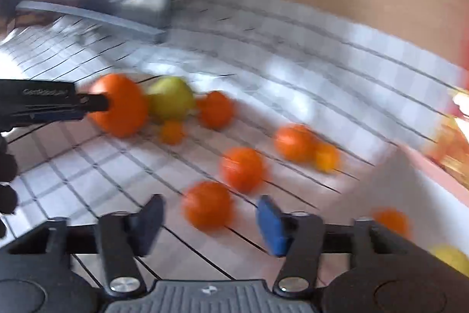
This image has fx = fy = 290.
Q1. Which side should I shove the big orange located at (124, 105) from, left or right, so it slides out of the frame across the more distant side edge?
A1. left

Q2. Which direction should a lid resting on the big orange located at (124, 105) be shifted in the image to cover the mandarin located at (207, 205) instead, right or left?
A2. right

